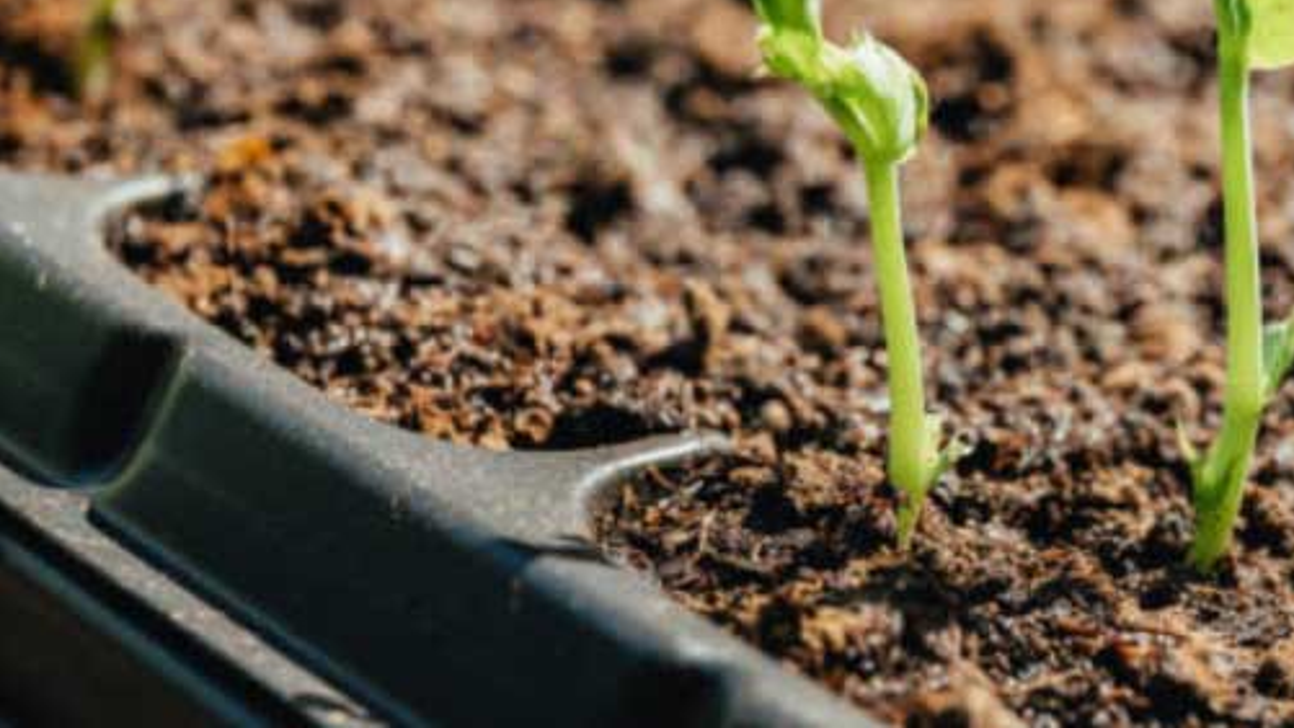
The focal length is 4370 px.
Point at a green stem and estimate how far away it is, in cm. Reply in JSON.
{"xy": [1238, 323], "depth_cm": 29.7}
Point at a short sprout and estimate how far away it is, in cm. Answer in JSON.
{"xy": [879, 148], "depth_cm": 29.1}
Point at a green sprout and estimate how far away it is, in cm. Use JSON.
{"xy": [1248, 45], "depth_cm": 29.1}
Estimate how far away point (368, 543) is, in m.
0.30
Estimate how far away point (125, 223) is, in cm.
34.0
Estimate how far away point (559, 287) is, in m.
0.34
